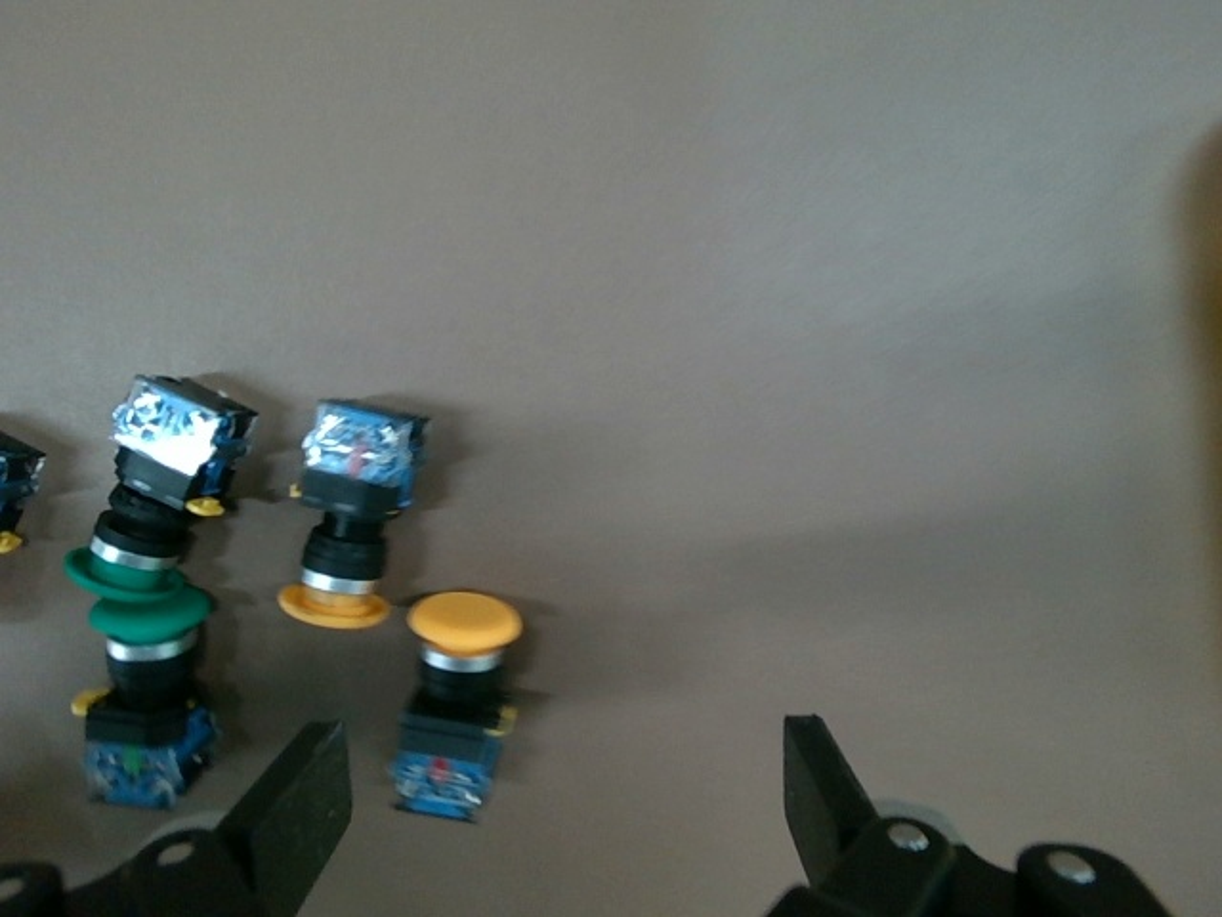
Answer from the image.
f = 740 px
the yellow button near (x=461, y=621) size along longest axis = 4.0 cm
